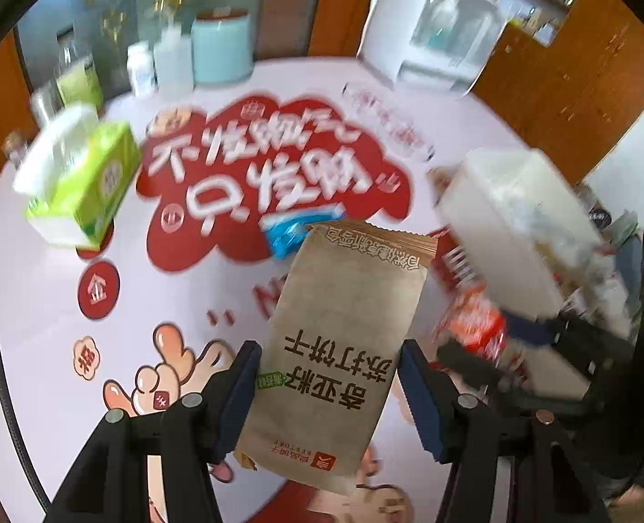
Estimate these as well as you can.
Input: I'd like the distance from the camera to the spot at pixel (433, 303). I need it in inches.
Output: That's 10.4 inches.
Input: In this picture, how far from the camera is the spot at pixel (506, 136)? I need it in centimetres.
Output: 51.6 centimetres, roughly.
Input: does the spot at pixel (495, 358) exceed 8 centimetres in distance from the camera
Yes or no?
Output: yes
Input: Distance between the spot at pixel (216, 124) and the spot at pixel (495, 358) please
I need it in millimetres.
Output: My estimate is 407 millimetres.
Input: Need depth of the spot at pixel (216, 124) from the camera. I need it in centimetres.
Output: Close to 33.8 centimetres.
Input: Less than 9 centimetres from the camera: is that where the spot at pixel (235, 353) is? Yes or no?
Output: no
